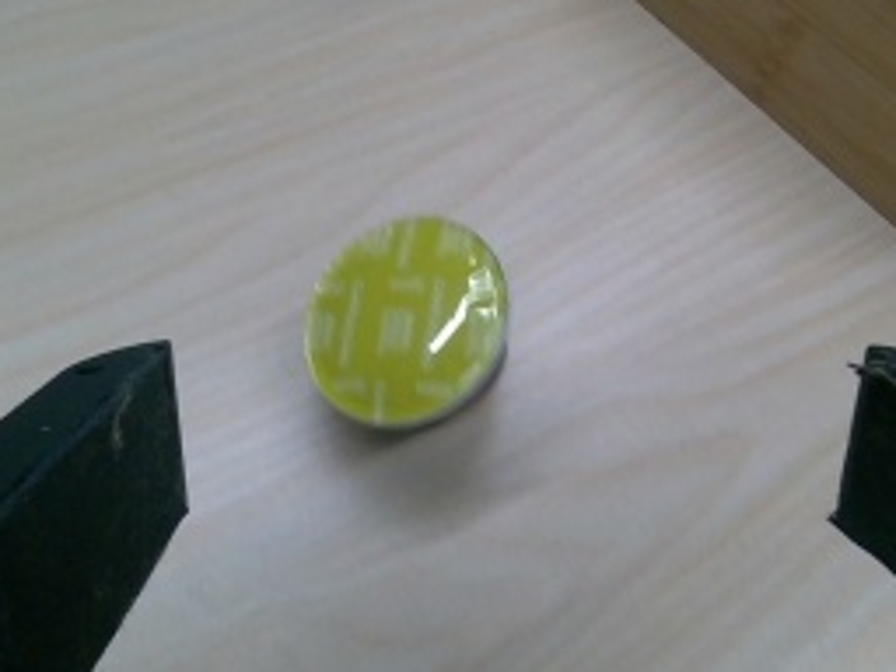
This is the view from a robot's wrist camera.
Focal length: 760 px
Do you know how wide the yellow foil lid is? about 49mm
